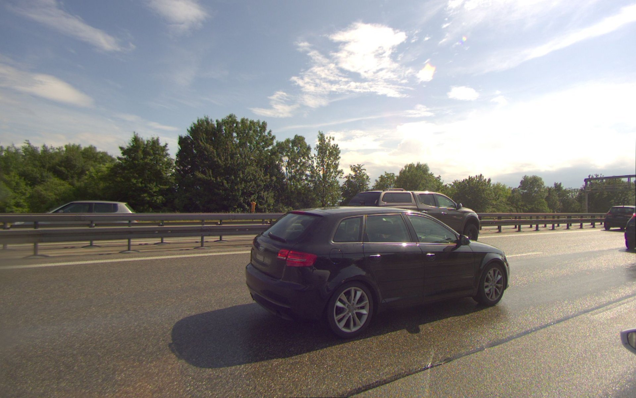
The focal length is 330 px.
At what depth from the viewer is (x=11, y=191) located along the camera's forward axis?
38.9 metres

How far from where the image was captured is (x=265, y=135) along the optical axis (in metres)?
37.6

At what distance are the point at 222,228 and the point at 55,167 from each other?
167 feet

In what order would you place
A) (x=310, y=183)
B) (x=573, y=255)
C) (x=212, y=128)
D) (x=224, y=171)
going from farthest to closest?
1. (x=310, y=183)
2. (x=212, y=128)
3. (x=224, y=171)
4. (x=573, y=255)

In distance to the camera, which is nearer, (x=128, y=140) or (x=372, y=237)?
(x=372, y=237)

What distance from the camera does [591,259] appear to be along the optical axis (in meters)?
8.83

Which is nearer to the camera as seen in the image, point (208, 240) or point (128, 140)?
point (208, 240)

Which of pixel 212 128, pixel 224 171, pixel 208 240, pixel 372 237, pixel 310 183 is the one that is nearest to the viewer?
pixel 372 237

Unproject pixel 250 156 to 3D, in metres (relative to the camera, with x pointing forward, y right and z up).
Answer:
(35.26, -7.54, 4.68)

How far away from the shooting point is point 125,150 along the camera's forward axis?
3100 centimetres

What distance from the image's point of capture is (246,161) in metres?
35.2

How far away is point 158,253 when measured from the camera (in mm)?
8365

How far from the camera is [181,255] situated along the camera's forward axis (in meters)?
8.12

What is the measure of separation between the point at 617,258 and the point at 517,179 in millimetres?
74075

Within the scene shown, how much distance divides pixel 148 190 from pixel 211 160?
6.77 meters

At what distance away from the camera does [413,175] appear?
5047 cm

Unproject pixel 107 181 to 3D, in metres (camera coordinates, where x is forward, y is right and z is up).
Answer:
(31.24, -20.38, 1.81)

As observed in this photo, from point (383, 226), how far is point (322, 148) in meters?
38.9

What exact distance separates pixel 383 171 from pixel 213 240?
5441 centimetres

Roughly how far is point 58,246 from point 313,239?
31.3 ft

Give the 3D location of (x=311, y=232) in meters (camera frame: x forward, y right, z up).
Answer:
(3.77, -0.10, -0.35)

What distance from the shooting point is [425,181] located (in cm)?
5016

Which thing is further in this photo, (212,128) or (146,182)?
(212,128)
